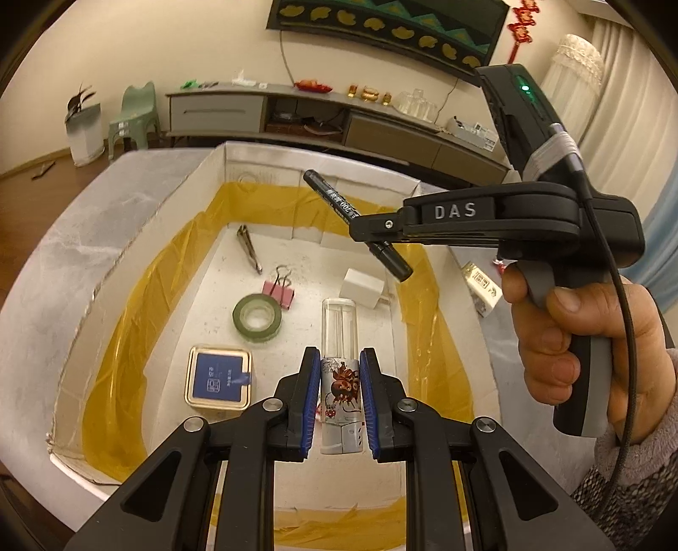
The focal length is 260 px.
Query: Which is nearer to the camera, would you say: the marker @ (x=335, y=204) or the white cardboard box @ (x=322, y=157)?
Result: the marker
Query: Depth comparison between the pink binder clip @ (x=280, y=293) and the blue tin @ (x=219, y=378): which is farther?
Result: the pink binder clip
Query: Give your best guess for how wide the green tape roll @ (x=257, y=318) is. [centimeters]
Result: approx. 4.8 cm
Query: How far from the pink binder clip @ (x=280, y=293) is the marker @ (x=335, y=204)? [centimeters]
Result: approx. 11.0 cm
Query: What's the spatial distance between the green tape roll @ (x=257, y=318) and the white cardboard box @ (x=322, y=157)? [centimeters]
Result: approx. 17.6 cm
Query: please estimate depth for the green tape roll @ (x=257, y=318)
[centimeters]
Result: approx. 24.1 cm
